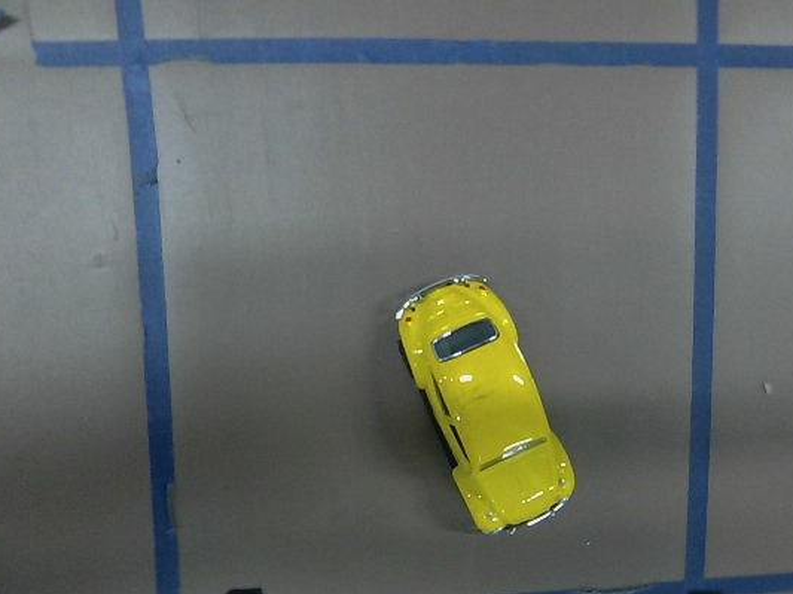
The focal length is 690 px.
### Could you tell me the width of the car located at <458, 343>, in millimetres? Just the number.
42

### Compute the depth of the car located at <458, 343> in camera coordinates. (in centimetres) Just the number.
27

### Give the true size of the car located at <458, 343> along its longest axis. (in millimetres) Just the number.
110

